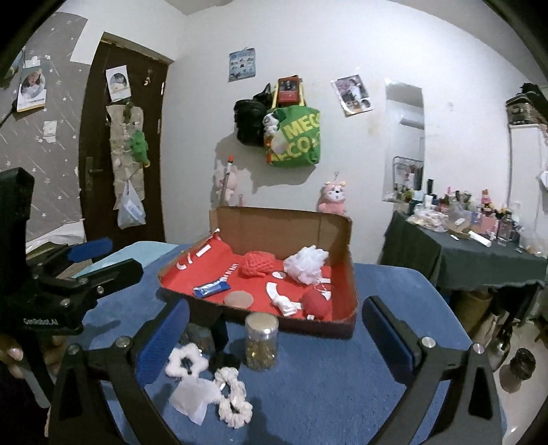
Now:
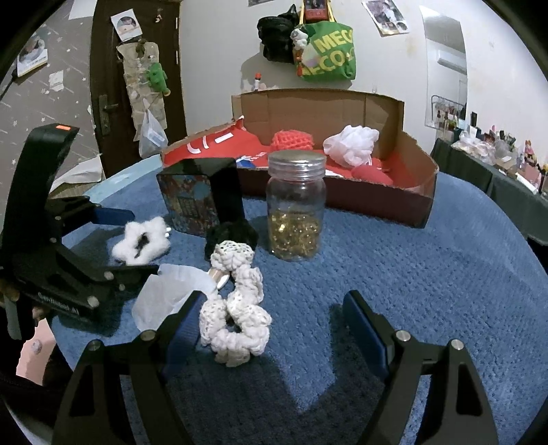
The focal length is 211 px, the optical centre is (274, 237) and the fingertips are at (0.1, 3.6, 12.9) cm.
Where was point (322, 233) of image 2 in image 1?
[278, 352]
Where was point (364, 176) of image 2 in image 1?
[310, 303]
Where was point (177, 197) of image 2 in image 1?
[186, 332]
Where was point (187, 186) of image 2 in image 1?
[195, 330]
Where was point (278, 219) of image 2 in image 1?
[250, 349]
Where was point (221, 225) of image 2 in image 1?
[217, 353]
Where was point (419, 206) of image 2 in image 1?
[345, 329]
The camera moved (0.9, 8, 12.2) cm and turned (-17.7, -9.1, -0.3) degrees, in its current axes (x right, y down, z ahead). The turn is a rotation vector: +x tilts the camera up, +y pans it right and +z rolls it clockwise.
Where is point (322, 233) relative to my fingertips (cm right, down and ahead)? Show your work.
In image 1: (278, 352)
Lens distortion: too large to triangulate
Depth by eye ≈ 18.7 cm
Right of the camera = (x − centre x) × depth ÷ focal length = (322 − 274) × 18.7 ÷ 211 = 4.3 cm
Down from the camera = (y − centre y) × depth ÷ focal length = (233 − 237) × 18.7 ÷ 211 = -0.4 cm
From the fingertips = (right, down, depth) − fingertips = (4.3, -0.4, 18.7) − (0.1, 3.6, 12.9) = (4.2, -4.0, 5.8) cm
Is that point where the fingertips would close? no
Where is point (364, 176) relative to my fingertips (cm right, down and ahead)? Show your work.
In image 1: (310, 303)
Lens distortion: too large to triangulate
Depth by eye ≈ 23.2 cm
Right of the camera ≈ 11.0 cm
Down from the camera ≈ -7.5 cm
From the fingertips = (right, down, depth) − fingertips = (11.0, -7.5, 23.2) − (0.1, 3.6, 12.9) = (10.9, -11.1, 10.3) cm
Is that point where the fingertips would close? no
